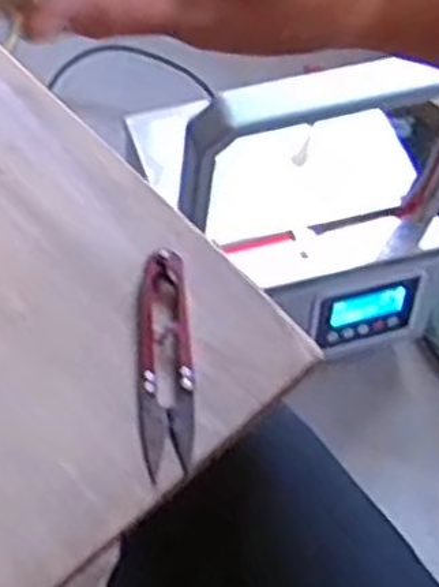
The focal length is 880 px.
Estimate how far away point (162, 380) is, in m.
0.378
